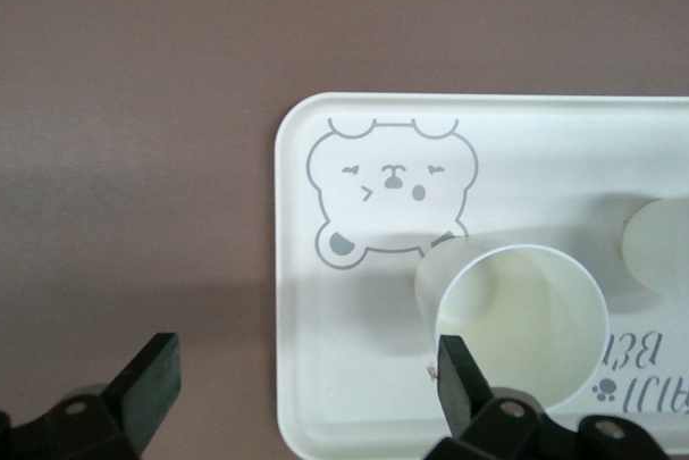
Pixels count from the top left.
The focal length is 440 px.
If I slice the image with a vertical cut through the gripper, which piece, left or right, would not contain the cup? left
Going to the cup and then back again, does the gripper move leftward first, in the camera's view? no
